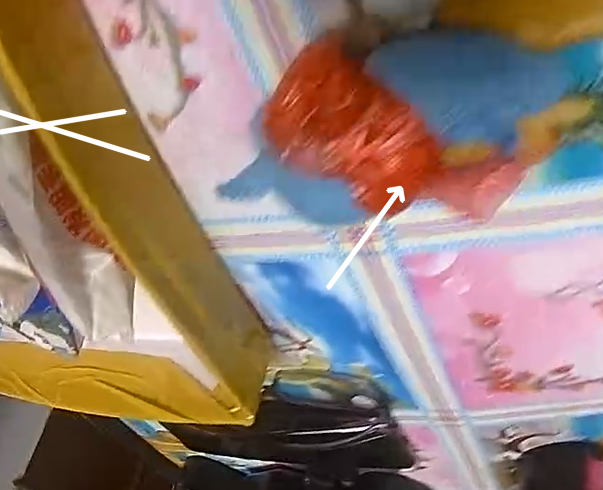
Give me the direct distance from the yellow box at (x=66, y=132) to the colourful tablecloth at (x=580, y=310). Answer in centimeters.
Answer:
I get 18.5 centimetres.
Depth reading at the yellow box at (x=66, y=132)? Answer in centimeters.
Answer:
The depth is 14.2 centimetres.
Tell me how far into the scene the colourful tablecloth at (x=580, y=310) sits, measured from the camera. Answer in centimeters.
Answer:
It's roughly 20.1 centimetres from the lens.
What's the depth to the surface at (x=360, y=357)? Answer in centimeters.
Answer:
25.7 centimetres, roughly.
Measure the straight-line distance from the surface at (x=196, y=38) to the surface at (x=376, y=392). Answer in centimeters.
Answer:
19.3 centimetres or so.
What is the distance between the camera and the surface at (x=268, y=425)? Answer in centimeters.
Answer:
The depth is 29.5 centimetres.
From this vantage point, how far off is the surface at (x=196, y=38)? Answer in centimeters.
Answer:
Looks like 15.2 centimetres.
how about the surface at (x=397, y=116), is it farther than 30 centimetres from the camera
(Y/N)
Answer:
N.
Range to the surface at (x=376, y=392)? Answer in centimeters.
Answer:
Somewhere near 27.9 centimetres.
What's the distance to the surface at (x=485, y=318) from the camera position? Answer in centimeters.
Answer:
It's 21.5 centimetres away.
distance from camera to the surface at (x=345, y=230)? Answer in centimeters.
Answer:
That's 19.4 centimetres.
